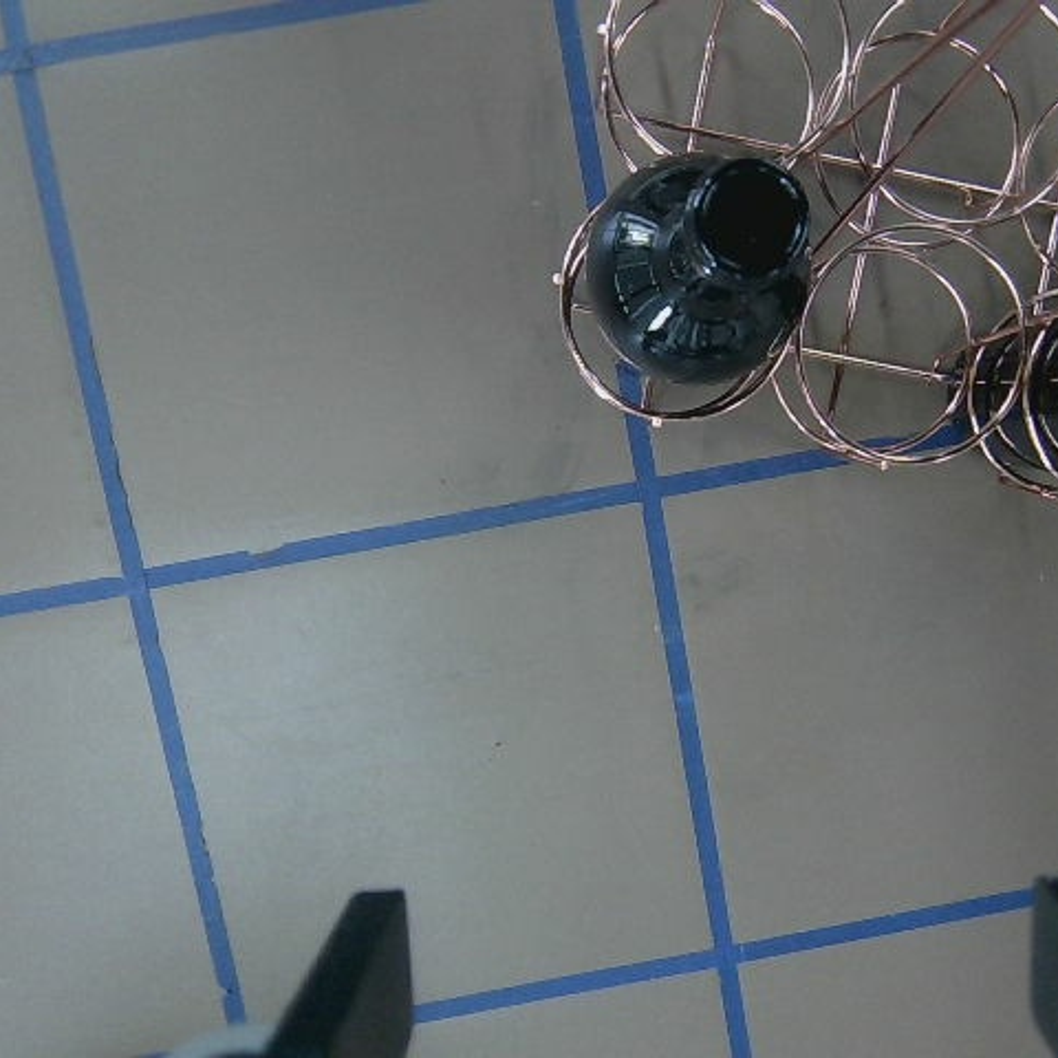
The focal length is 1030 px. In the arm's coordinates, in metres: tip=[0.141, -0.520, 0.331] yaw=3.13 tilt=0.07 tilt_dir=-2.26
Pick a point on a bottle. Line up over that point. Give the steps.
Bottle: at (699, 247)
Going straight down, the gripper lands at: (633, 612)
Error right in the picture ≈ 0.008 m
Error up in the picture ≈ 0.116 m
Picture right, in the arm's axes = (cos(yaw), sin(yaw)) = (cos(3.13), sin(3.13)) = (-1.000, 0.012)
Picture up, in the arm's axes = (-sin(yaw), cos(yaw)) = (-0.012, -1.000)
Move = error right × picture right + error up × picture up = 0.008 × (-1.000, 0.012) + 0.116 × (-0.012, -1.000) = (-0.009, -0.116) m
Target = tip + move = (0.141, -0.520) + (-0.009, -0.116) = (0.132, -0.636) m
Distance to move = √((-0.009)² + (-0.116)²) = 0.116 m
Already lined up (within 0.02 m)? 0.116 ≥ 0.02, so no
